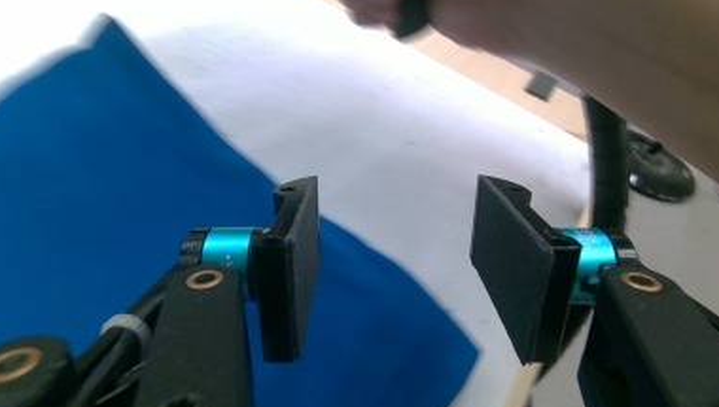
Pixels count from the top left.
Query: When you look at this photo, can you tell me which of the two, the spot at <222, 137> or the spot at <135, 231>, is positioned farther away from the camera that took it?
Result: spot at <222, 137>
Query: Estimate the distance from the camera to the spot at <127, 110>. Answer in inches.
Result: 7.5
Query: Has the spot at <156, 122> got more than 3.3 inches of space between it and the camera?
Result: yes
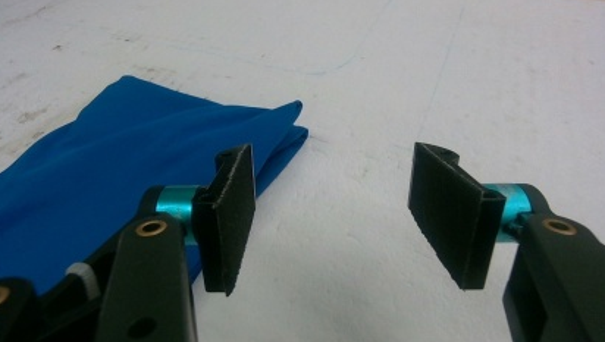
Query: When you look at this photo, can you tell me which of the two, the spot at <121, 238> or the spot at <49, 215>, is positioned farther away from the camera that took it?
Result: spot at <49, 215>
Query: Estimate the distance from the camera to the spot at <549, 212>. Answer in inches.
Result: 3.0
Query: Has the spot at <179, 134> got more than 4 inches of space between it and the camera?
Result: yes
